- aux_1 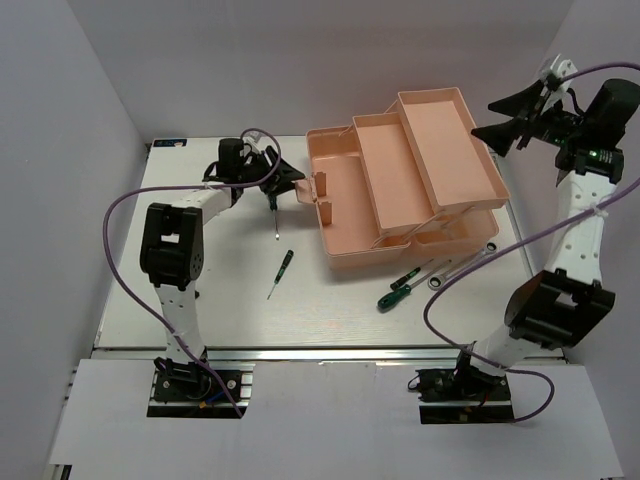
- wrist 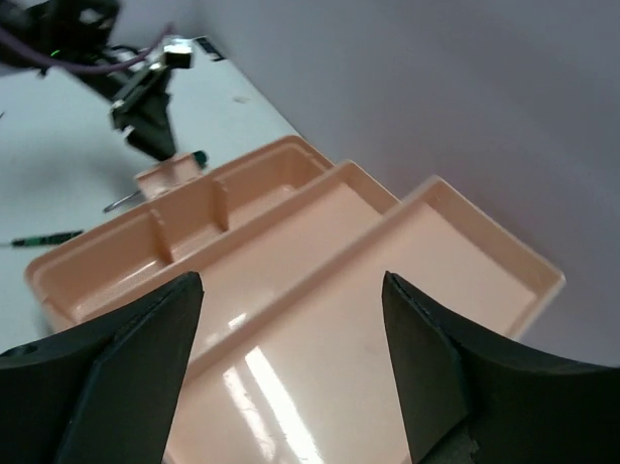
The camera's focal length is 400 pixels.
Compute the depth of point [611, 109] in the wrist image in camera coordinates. Close to 0.363 m.
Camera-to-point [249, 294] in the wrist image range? 0.444 m or so.
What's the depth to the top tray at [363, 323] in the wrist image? The top tray at [363, 323] in the wrist image sits about 0.371 m away.
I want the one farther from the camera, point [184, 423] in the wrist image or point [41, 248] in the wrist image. The more distant is point [41, 248] in the wrist image.
